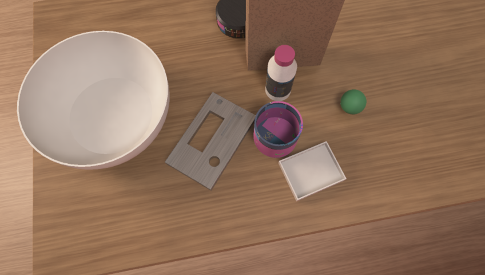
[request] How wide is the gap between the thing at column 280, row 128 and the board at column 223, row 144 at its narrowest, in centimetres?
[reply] 0.7 cm
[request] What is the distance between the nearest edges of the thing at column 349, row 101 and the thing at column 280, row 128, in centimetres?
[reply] 8.5 cm
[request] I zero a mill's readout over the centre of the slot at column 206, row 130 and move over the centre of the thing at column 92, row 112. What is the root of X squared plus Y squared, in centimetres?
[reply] 17.1 cm
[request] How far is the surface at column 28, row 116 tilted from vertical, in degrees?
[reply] 10 degrees
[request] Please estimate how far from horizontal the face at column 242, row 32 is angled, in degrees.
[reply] 89 degrees
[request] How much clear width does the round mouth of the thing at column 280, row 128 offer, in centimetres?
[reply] 7.0 cm
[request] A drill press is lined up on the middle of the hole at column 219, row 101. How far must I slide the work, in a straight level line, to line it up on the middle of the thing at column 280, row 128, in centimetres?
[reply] 11.4 cm
